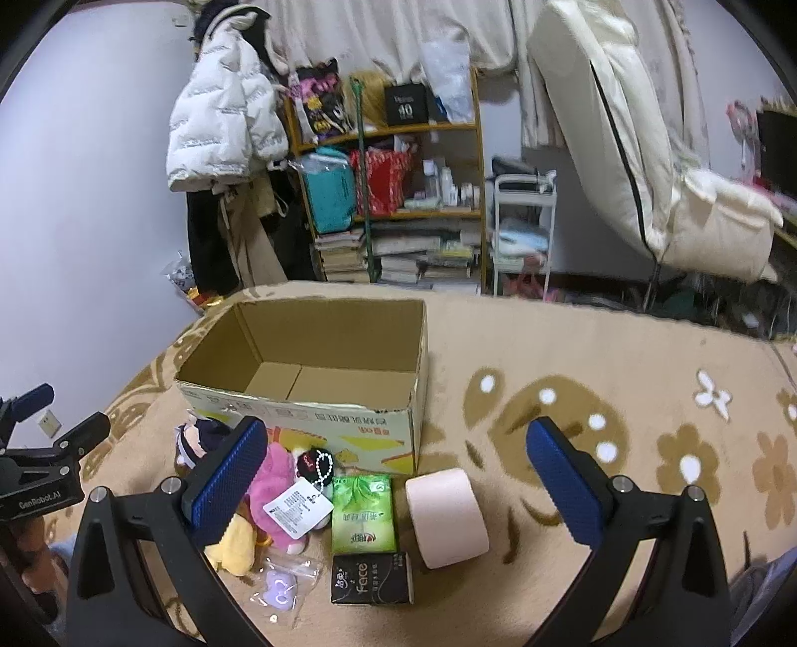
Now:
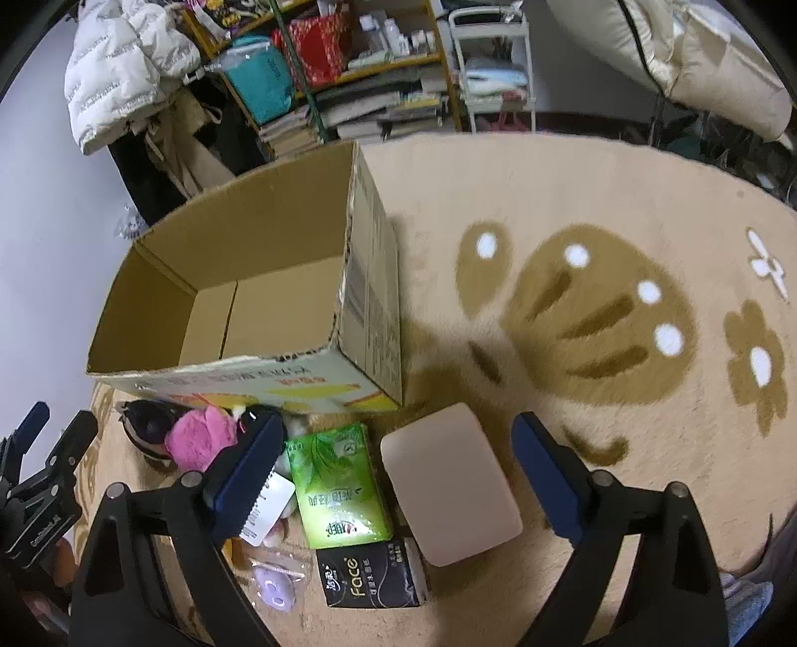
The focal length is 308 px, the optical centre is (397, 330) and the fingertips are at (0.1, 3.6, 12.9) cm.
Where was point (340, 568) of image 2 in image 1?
[352, 570]
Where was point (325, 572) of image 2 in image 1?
[337, 573]
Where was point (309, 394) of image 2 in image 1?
[367, 446]
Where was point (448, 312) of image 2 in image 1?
[455, 422]
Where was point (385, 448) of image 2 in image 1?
[410, 483]
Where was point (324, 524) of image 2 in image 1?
[351, 534]
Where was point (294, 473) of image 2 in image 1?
[335, 497]
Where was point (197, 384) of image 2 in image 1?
[297, 418]
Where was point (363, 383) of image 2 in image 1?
[407, 443]
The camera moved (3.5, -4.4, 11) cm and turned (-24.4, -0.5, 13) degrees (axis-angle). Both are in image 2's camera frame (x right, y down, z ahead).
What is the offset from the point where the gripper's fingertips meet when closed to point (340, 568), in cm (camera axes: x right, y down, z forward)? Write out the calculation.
Match in image 1: (352, 570)
Lens distortion: significant, but it mostly cancels in the depth
With the camera's turn undone = (352, 570) rotated by (24.4, 0.5, -13) degrees = (395, 407)
Shift in y = 407 - 568 = -161 px
Pixels from centre = 407 - 330 = 77 px
Depth = (focal length · move down - pixels from centre · move ahead) / shift = (308 · (-4.4) - 77 · 11) / (-161) = (-1355.2 - 847) / (-161) = -2202.2 / (-161) = 13.7 cm
Right of the camera ≈ -3.3 cm
Down from the camera ≈ 13.9 cm
Offset = (right, down, depth) - fingertips = (-3.3, 13.9, 13.7) - (0.1, 3.6, 12.9) = (-3.4, 10.3, 0.8) cm
Would closing now pinch that exact spot? no
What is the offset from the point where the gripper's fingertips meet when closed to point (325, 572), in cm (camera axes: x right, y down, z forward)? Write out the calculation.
Match in image 1: (337, 573)
Lens distortion: significant, but it mostly cancels in the depth
With the camera's turn undone = (337, 573) rotated by (24.4, 0.5, -13) degrees = (383, 412)
Shift in y = 412 - 572 = -160 px
Pixels from centre = 412 - 330 = 82 px
Depth = (focal length · move down - pixels from centre · move ahead) / shift = (308 · (-4.4) - 82 · 11) / (-160) = (-1355.2 - 902) / (-160) = -2257.2 / (-160) = 14.1 cm
Right of the camera ≈ -4.4 cm
Down from the camera ≈ 14.8 cm
Offset = (right, down, depth) - fingertips = (-4.4, 14.8, 14.1) - (0.1, 3.6, 12.9) = (-4.5, 11.2, 1.2) cm
Would closing now pinch that exact spot? no
